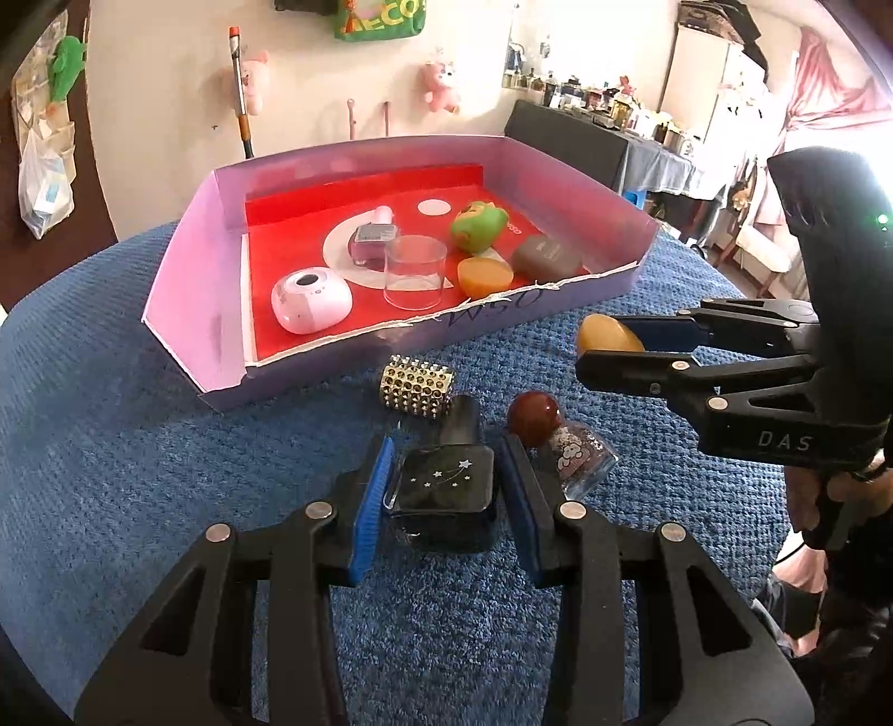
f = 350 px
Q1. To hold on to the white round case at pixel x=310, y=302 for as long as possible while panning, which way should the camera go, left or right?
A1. left

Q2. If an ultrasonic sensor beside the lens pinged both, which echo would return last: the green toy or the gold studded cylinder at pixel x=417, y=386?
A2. the green toy

